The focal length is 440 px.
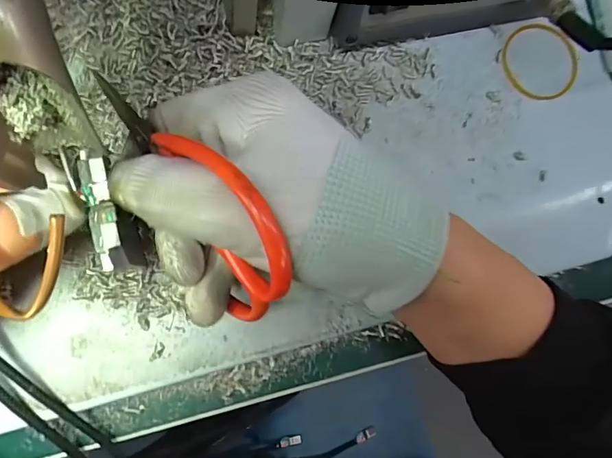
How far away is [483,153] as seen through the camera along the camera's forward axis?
24.0 cm

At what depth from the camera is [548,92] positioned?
0.824 feet

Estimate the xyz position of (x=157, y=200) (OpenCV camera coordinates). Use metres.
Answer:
(-0.048, -0.009, 0.142)

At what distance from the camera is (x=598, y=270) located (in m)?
0.256

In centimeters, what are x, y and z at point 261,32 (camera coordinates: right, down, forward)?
(-2.3, -10.1, 22.6)

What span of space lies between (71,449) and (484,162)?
253 millimetres

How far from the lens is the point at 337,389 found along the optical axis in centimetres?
42.8

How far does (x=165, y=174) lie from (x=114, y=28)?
12.2 cm

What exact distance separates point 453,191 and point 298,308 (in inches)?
4.08

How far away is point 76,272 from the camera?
204 millimetres

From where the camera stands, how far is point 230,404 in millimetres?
221

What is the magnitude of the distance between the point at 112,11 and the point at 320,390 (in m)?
0.359

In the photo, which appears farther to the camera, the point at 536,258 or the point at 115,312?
the point at 536,258

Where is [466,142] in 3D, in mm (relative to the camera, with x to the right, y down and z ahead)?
(88, -48, 240)

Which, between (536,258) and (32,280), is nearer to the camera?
(32,280)

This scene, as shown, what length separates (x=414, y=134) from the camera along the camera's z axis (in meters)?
0.237

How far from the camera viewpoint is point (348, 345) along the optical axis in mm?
232

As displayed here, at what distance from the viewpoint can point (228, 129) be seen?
16.0 centimetres

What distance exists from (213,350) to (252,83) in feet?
0.407

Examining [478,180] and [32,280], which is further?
[478,180]

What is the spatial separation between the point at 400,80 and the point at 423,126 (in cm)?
2.8
